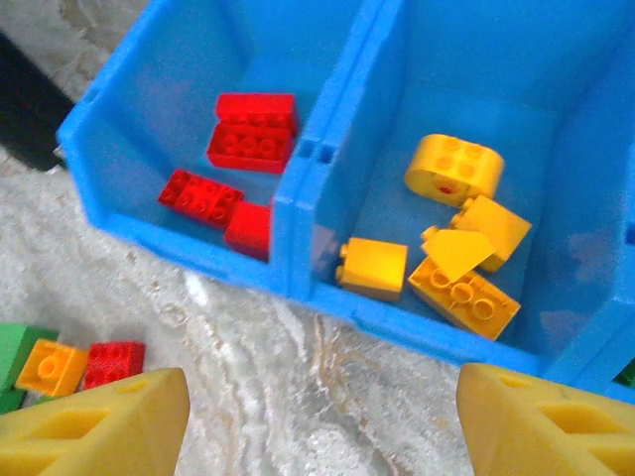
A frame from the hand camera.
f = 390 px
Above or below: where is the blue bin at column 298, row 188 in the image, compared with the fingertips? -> above
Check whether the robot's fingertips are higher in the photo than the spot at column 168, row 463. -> yes
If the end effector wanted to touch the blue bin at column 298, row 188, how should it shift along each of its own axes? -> 0.011 m to the left, 0.012 m up, 0.114 m forward
